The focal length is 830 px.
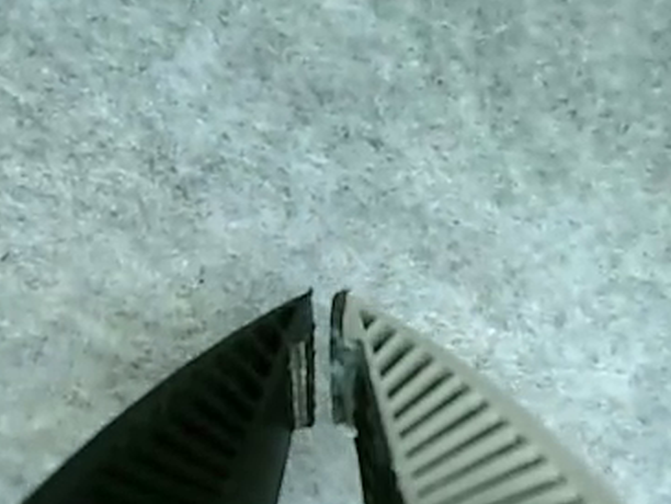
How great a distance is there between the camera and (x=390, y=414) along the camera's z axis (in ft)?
0.335

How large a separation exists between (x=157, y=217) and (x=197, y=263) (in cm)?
1.0

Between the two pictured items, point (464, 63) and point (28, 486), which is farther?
point (28, 486)

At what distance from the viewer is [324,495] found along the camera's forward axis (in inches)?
6.52

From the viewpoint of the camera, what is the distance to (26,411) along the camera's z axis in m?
0.159

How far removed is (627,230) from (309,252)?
5.2cm

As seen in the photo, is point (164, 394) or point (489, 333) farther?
point (489, 333)

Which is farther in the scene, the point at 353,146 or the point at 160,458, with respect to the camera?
the point at 353,146

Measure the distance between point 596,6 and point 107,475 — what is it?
88 mm

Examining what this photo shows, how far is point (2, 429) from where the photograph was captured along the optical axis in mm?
161

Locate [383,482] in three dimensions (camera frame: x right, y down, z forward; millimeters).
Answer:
(6, 27, 100)

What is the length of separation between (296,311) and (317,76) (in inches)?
1.41

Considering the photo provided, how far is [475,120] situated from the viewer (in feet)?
0.411

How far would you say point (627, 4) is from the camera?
115 mm

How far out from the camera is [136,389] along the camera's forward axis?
0.155 m

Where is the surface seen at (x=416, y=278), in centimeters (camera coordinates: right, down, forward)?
(1.4, 0.4, 14.0)

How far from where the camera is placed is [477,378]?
0.355 feet

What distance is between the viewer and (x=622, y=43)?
4.64 inches

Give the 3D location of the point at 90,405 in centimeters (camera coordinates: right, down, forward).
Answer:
(-4.5, 2.8, 15.7)

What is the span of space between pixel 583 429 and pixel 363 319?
5.6cm

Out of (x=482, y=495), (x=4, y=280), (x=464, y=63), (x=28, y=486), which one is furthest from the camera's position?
(x=28, y=486)

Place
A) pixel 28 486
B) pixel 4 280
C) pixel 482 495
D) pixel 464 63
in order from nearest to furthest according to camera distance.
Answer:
pixel 482 495 < pixel 464 63 < pixel 4 280 < pixel 28 486

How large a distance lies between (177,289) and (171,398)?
40mm
